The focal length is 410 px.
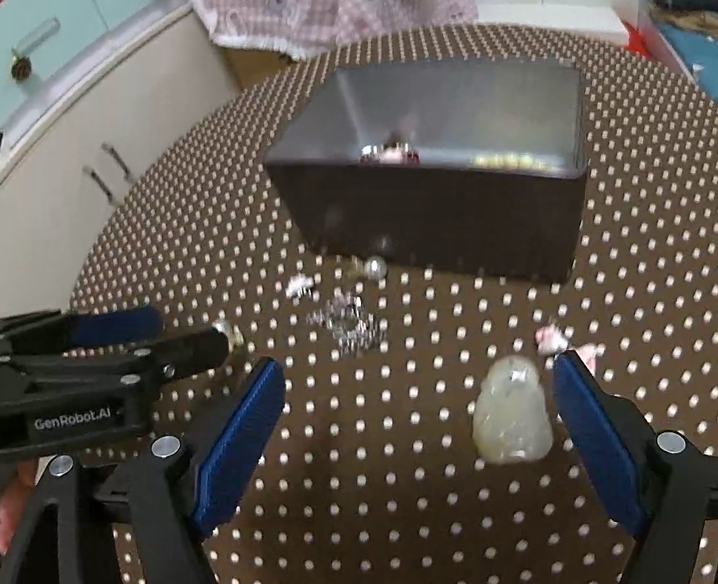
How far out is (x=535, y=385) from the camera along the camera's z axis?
146 millimetres

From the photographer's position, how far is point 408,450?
156 millimetres

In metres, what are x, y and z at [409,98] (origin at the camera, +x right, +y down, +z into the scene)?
(0.028, -0.115, 0.223)

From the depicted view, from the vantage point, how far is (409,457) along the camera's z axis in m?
0.155

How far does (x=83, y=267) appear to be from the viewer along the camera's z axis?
12.29 inches

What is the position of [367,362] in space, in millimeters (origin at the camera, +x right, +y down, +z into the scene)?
(3, 32, 185)

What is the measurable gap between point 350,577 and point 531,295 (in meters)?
0.149

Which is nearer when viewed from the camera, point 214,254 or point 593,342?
point 593,342

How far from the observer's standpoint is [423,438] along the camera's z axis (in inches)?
6.20

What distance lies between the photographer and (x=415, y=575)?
12.7 cm

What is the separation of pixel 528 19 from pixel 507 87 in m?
1.250

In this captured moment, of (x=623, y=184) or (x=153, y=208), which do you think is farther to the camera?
(x=153, y=208)

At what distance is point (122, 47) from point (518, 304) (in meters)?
1.034

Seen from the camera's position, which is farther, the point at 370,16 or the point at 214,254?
the point at 370,16

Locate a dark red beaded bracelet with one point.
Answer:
(394, 153)

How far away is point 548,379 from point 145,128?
0.971 meters

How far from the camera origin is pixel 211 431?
85 mm

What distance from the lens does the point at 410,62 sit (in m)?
0.203
